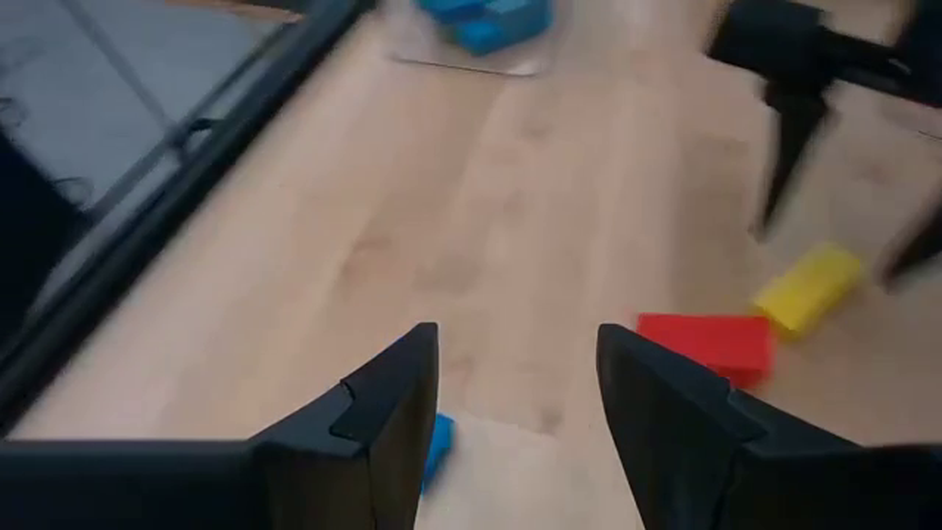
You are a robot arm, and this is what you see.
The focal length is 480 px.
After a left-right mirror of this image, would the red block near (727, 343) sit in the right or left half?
left

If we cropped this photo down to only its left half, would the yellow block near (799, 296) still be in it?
no

